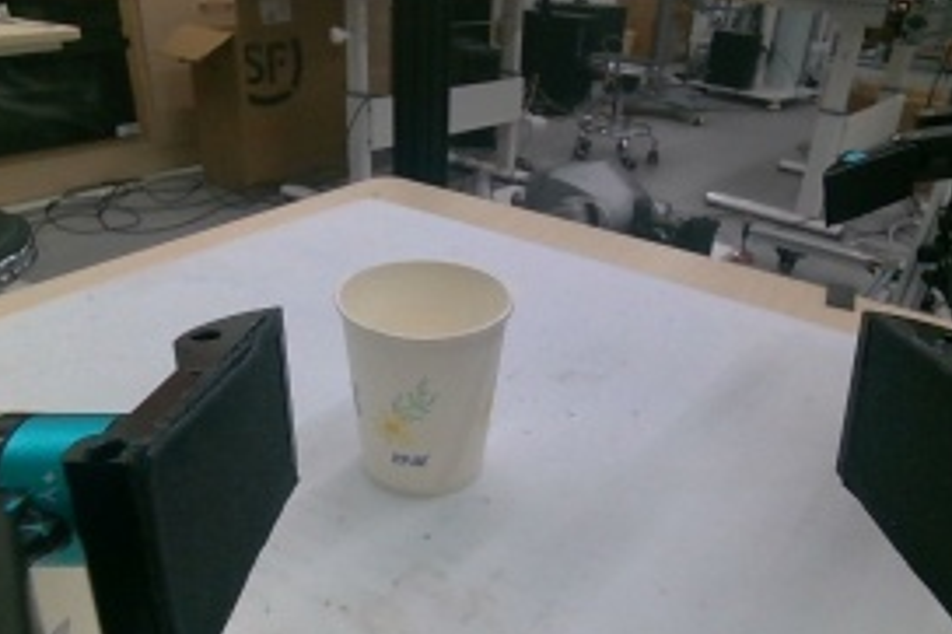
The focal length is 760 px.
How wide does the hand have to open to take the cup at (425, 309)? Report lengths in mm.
56mm
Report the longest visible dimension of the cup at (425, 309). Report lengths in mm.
100mm
